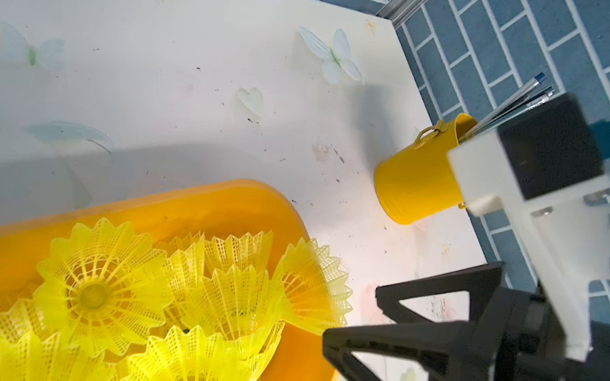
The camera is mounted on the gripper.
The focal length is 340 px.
Relative to the camera, the point at [515, 35] sits at a depth of 570 mm.
With the point at [525, 198] set to zero depth, the point at [392, 119] sits at 438 mm.
Between the point at [370, 85] and the point at [235, 296], the more distant from the lens is the point at [370, 85].
The distance between the lens and the point at [157, 109] is 305 mm.
The estimated depth of the point at [96, 367] from the camera is 154 mm.
The point at [515, 35] and the point at [370, 85] sit about 226 mm from each other.
A string stretched from the point at [392, 119] to the point at [96, 367] would measure 505 mm.
